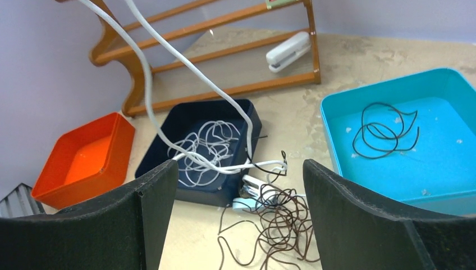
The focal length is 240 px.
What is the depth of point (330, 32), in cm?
57.3
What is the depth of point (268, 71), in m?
0.559
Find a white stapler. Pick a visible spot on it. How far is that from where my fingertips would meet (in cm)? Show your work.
Where the fingertips would meet: at (239, 164), depth ~ 15.0 cm
White stapler: at (289, 48), depth ~ 49.6 cm
Forward = object depth - fingertip depth = 49.6 - 15.0 = 34.6 cm
Right of the fingertips ~ 9.7 cm
Down from the fingertips ~ -20.0 cm
Distance = sqrt(forward**2 + right**2 + down**2) = sqrt(34.6**2 + 9.7**2 + (-20.0)**2) = 41.1 cm
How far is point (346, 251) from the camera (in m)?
0.088
